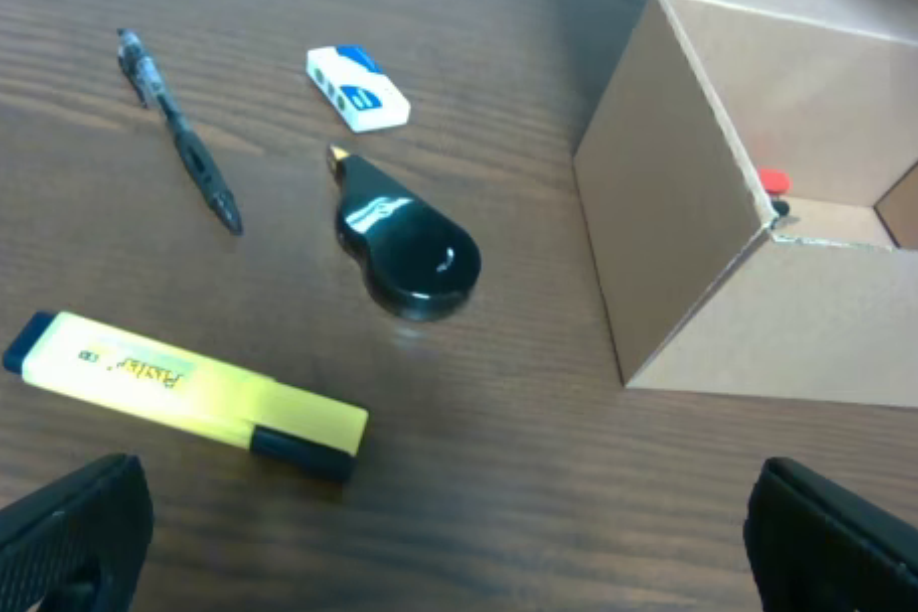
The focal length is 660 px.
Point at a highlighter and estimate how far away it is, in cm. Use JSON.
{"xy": [87, 361], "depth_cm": 20.6}
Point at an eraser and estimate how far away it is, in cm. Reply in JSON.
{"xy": [365, 97], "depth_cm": 31.5}
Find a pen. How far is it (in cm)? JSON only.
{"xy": [131, 57], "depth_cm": 30.9}
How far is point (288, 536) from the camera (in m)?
0.201
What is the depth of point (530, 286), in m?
0.285
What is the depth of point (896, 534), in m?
0.071
